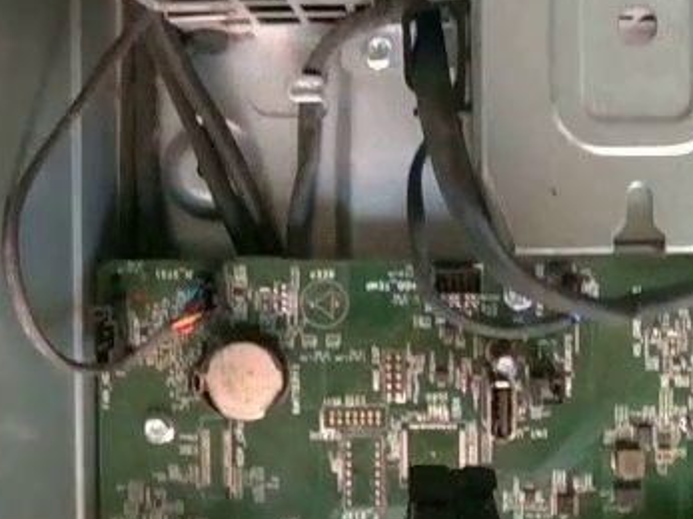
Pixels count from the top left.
the grey metal bracket @ (632, 2) depth from viewpoint (cm) ... 11.7
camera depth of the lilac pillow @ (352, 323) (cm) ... Not in this picture
depth to the surface at (536, 166) (cm) ... 12.2
